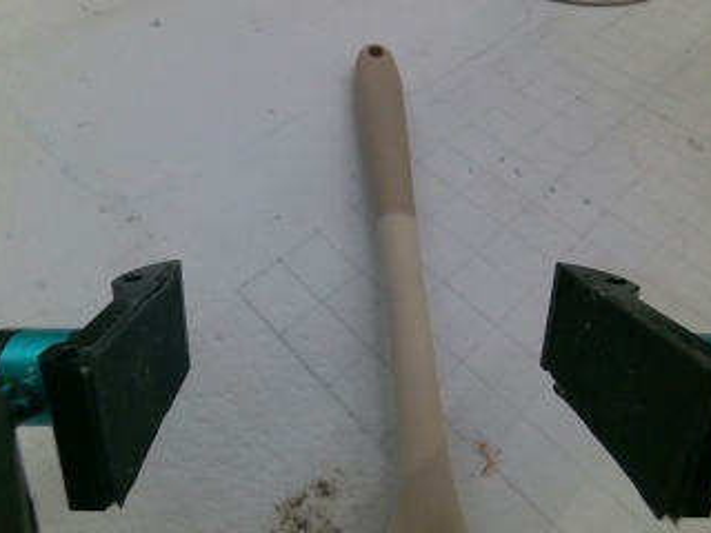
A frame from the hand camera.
- lens-to-point at (141, 438) distance: 3 inches
- the point at (345, 61) observed depth: 10 inches
- nearer of the point at (452, 143) and the point at (165, 378): the point at (165, 378)
- the point at (72, 294) distance to camera: 6 inches
- range to the point at (27, 52): 9 inches
- the point at (154, 205) observed depth: 7 inches
